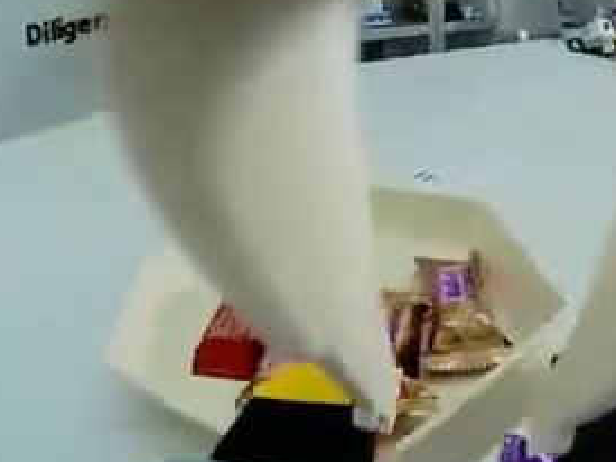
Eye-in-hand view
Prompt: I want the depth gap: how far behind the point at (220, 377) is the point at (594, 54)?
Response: Depth difference is 64.9 cm.

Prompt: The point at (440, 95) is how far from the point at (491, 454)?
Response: approx 55.2 cm

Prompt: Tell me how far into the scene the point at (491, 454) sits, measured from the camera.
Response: Approximately 15.6 cm.

